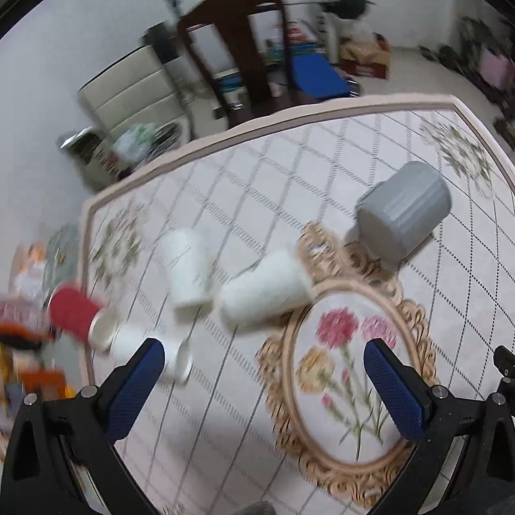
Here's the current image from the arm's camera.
If I put my fingers on the left side of the grey cup located at (402, 210), from the camera's view, are they between the grey cup located at (402, 210) and the white paper cup located at (184, 252)? Answer: yes
If the white paper cup located at (184, 252) were exchanged with the grey cup located at (402, 210), would the white paper cup located at (184, 252) have to travel leftward in the camera's view? Answer: no
